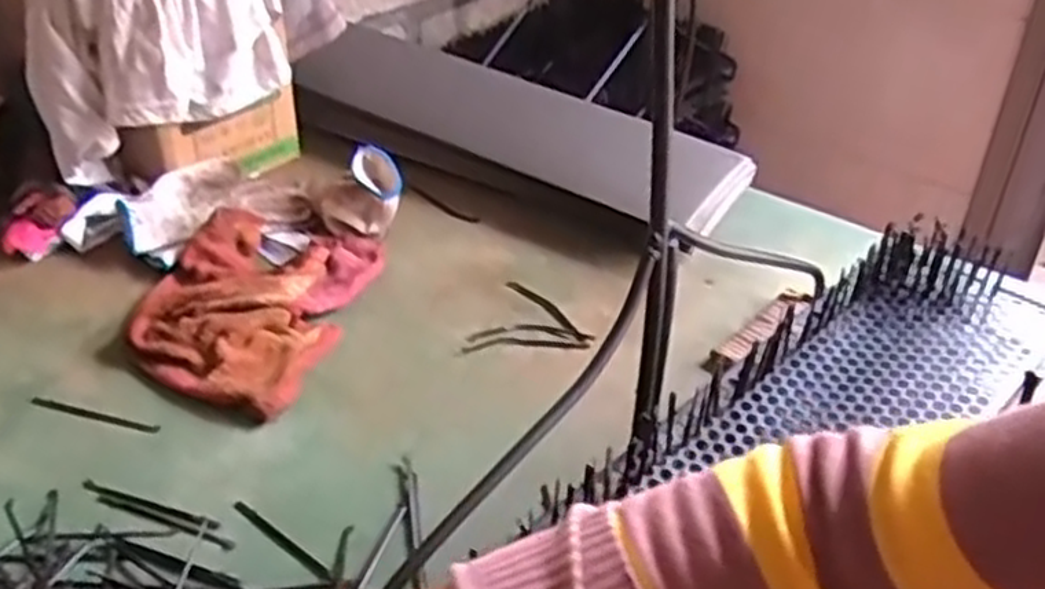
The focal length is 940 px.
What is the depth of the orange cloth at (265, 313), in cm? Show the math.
Edge pixels: (373, 239), (261, 422)
True size ≈ 18.2 cm
Apparent size = sqrt((373 - 261)^2 + (422 - 239)^2) = 215 px
Depth = focal length * true size / apparent size = 940 * 18.2 / 215 = 79.6 cm
